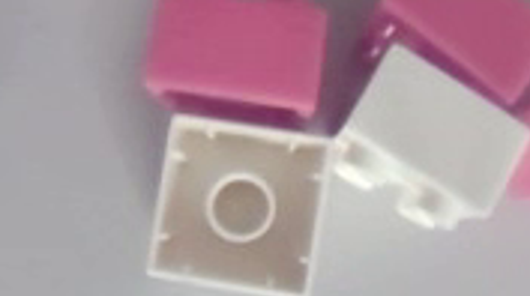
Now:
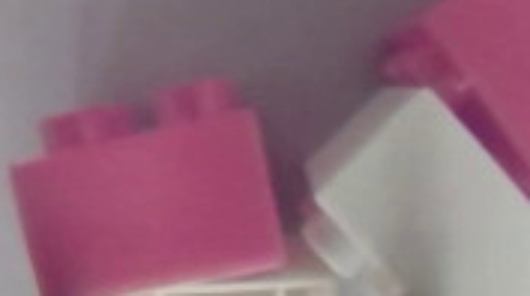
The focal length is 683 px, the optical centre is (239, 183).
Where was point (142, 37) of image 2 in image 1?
out of view
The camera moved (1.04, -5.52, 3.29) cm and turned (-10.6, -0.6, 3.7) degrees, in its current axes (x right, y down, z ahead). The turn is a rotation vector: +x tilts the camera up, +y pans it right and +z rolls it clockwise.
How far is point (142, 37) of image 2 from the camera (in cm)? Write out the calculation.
Same point in image 1: out of view, so can't triangulate
Depth ≈ 11.0 cm
